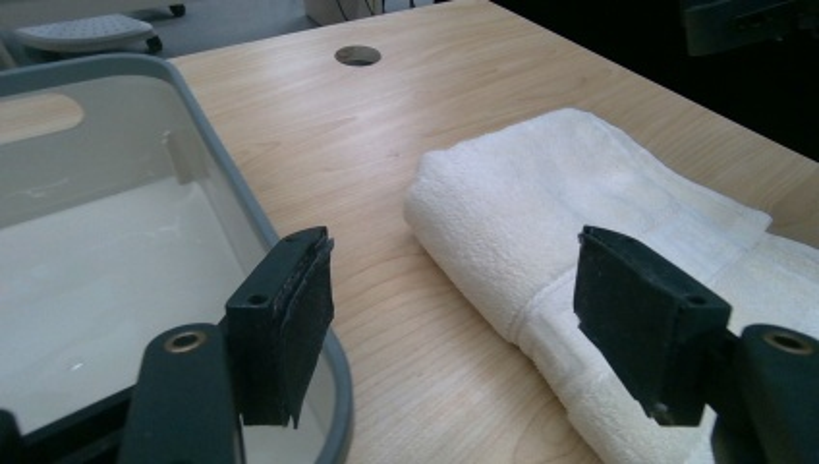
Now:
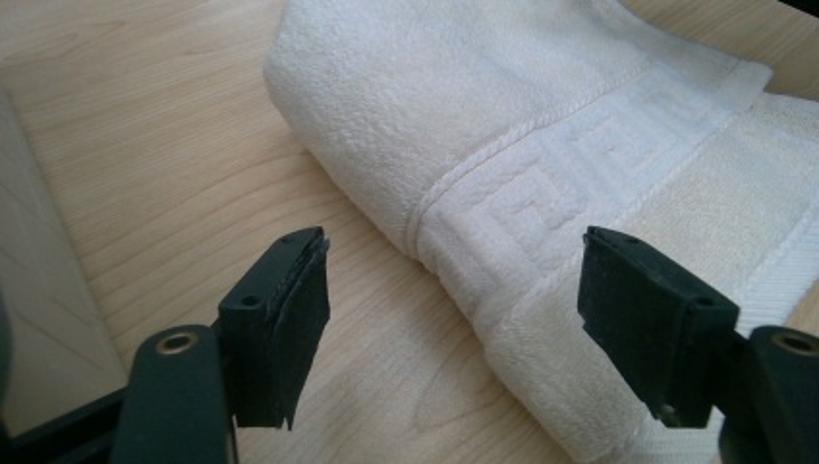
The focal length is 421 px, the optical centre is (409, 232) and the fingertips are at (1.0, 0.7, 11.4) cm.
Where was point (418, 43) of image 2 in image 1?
[520, 194]
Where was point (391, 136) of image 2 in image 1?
[506, 259]
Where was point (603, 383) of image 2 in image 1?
[654, 439]
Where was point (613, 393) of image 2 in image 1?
[661, 445]
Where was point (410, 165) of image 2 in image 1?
[520, 280]
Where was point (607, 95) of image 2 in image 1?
[648, 232]
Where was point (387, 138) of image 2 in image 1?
[503, 260]
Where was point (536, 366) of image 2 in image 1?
[609, 423]
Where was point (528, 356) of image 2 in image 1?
[604, 416]
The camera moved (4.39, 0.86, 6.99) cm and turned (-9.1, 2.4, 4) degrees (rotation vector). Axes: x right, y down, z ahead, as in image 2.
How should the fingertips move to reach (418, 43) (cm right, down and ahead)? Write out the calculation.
Match in image 1: (520, 194)
Lens distortion: small
With the camera's turn undone = (520, 194) rotated by (9.1, -2.4, -4) degrees = (499, 119)
Shift in x = 499 - 418 = 81 px
Pixels from centre = 499 - 409 = 90 px
Depth = (focal length × move right - pixels from centre × move ahead) / shift = (421 × 4.39 - 90 × 6.99) / 81 = (1848.19 - 629.1) / 81 = 1219.09 / 81 = 15.1 cm
Right of the camera = (x - centre x) × depth / focal length = (418 - 409) × 15.1 / 421 = 0.3 cm
Down from the camera = (y - centre y) × depth / focal length = (43 - 232) × 15.1 / 421 = -6.8 cm
Offset = (right, down, depth) - fingertips = (0.3, -6.8, 15.1) - (1.0, 0.7, 11.4) = (-0.7, -7.5, 3.7) cm
Is that point where the fingertips would close? no
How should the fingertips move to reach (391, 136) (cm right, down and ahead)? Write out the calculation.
Match in image 1: (506, 259)
Lens distortion: small
With the camera's turn undone = (506, 259) rotated by (9.1, -2.4, -4) degrees = (487, 186)
Shift in x = 487 - 391 = 96 px
Pixels from centre = 487 - 409 = 78 px
Depth = (focal length × move right - pixels from centre × move ahead) / shift = (421 × 4.39 - 78 × 6.99) / 96 = (1848.19 - 545.22) / 96 = 1302.97 / 96 = 13.6 cm
Right of the camera = (x - centre x) × depth / focal length = (391 - 409) × 13.6 / 421 = -0.6 cm
Down from the camera = (y - centre y) × depth / focal length = (136 - 232) × 13.6 / 421 = -3.1 cm
Offset = (right, down, depth) - fingertips = (-0.6, -3.1, 13.6) - (1.0, 0.7, 11.4) = (-1.6, -3.8, 2.2) cm
Is that point where the fingertips would close? no
